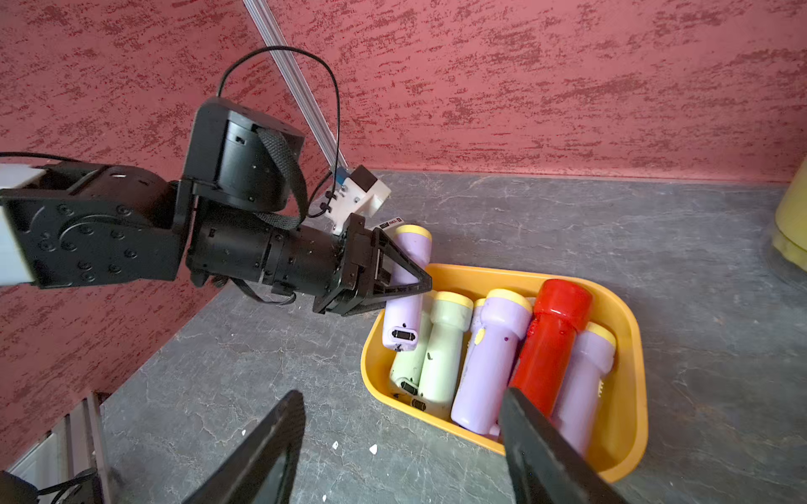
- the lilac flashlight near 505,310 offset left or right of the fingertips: right 9.9 cm
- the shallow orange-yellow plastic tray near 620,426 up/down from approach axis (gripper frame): down 13.5 cm
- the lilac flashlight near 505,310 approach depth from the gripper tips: 15.2 cm
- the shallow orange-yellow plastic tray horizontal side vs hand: right
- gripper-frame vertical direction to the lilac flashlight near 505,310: down
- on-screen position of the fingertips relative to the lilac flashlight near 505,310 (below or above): below
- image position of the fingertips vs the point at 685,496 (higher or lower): higher
